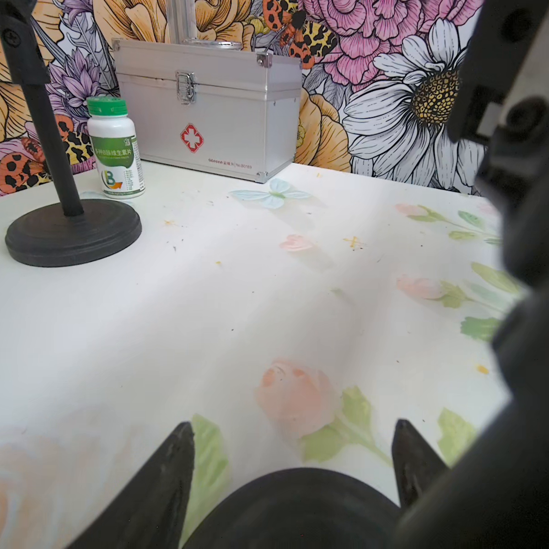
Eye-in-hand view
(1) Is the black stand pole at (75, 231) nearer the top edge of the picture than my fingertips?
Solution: yes
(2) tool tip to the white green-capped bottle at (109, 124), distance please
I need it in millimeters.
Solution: 403 millimeters
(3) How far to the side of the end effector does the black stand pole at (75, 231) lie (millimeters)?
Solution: left 209 millimeters
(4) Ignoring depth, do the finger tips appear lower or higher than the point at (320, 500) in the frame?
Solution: higher
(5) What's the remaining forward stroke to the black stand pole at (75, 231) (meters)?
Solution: 0.211 meters
